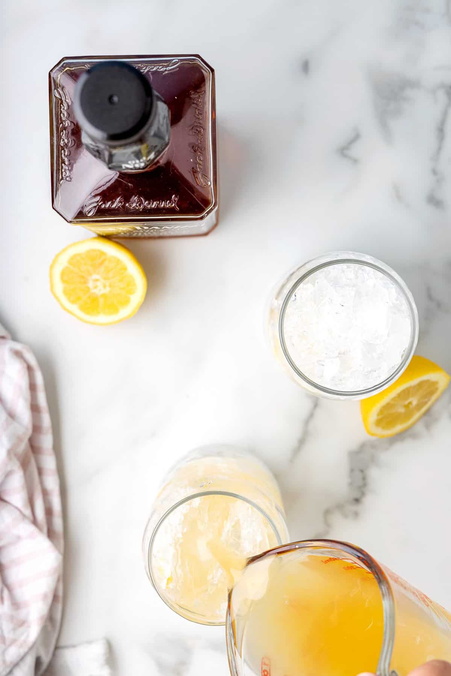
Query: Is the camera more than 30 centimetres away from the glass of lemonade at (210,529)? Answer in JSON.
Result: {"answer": true}
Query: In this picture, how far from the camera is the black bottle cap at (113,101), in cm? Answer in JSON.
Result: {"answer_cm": 38}
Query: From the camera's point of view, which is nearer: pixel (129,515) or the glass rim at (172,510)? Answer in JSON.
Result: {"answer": "glass rim at (172,510)"}
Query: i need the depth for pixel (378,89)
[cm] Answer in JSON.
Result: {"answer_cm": 56}
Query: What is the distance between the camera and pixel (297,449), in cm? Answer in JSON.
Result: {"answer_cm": 57}
